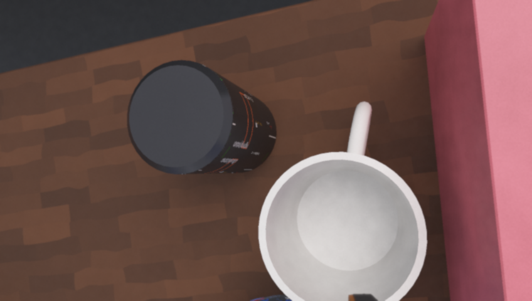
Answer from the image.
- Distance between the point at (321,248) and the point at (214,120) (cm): 15.2
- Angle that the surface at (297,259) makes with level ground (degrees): 84
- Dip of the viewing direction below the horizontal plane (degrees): 76
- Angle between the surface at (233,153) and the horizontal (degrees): 90
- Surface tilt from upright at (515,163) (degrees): 90
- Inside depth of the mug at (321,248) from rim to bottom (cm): 7.7
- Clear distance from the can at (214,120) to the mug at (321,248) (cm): 3.0
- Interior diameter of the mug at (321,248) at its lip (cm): 9.0
